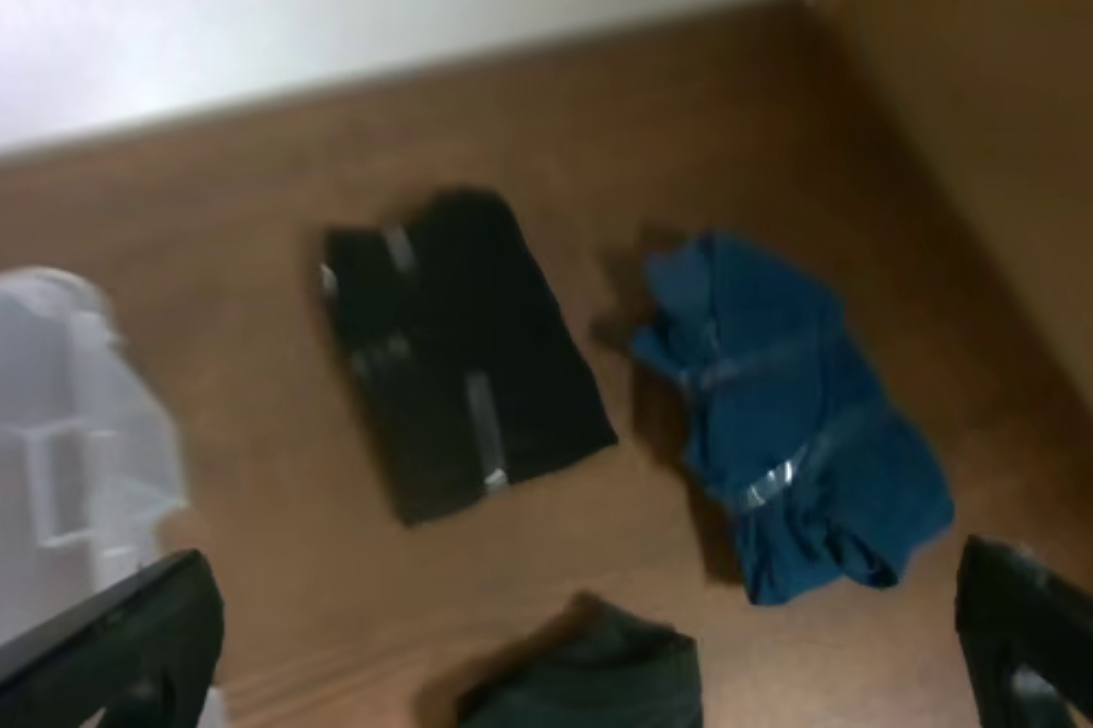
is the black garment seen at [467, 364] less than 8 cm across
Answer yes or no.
no
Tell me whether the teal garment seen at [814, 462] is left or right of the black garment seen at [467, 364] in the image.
right
